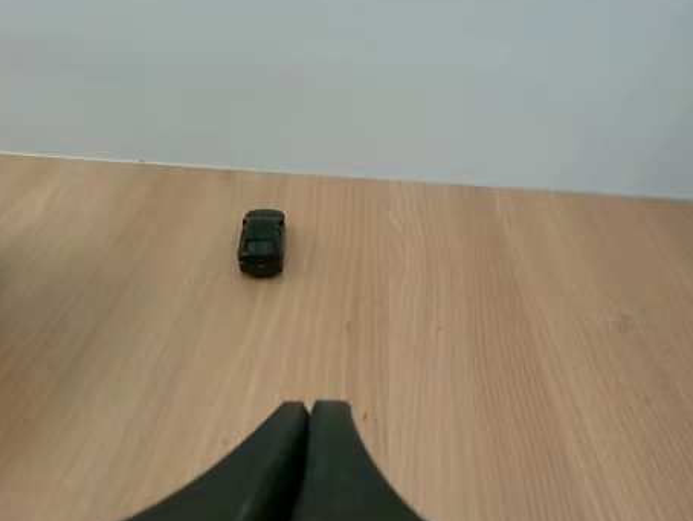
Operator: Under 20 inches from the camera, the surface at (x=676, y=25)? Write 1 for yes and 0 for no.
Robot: 1
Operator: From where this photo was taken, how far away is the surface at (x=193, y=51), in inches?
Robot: 17.2 inches
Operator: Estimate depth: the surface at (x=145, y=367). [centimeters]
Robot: 30.4 centimeters
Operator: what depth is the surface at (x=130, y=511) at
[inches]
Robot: 9.3 inches
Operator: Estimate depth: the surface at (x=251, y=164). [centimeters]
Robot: 48.6 centimeters
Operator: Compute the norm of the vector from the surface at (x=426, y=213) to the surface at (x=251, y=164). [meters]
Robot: 0.150 meters
